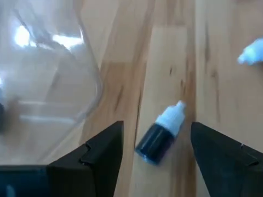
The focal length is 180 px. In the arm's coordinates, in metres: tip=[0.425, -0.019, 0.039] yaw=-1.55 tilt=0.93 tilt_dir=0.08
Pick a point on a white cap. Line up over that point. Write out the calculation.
White cap: at (171, 117)
Spot straight below the gripper: (161, 136)
Offset right in the picture ≈ 0.007 m
Offset up in the picture ≈ 0.013 m
Picture right, in the arm's axes = (cos(yaw), sin(yaw)) = (cos(-1.55), sin(-1.55)) = (0.021, -1.000)
Picture up, in the arm's axes = (-sin(yaw), cos(yaw)) = (1.000, 0.021)
Move = offset right · picture right + offset up · picture up = 0.007 · (0.021, -1.000) + 0.013 · (1.000, 0.021) = (0.013, -0.007) m
New position = tip + move = (0.425, -0.019) + (0.013, -0.007) = (0.438, -0.026) m
Length of the move = √(0.013² + (-0.007)²) = 0.015 m
Lined up before moving (within 0.02 m)? 0.015 < 0.02, so yes
